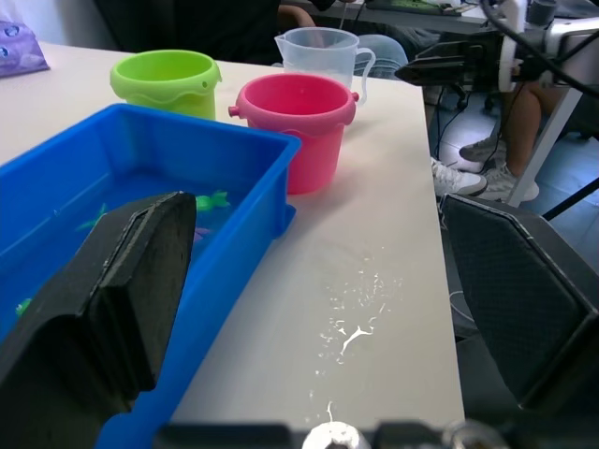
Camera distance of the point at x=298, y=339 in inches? Approximately 9.8 inches.
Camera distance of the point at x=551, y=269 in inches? Approximately 2.4 inches.
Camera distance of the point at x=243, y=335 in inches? Approximately 9.8 inches.
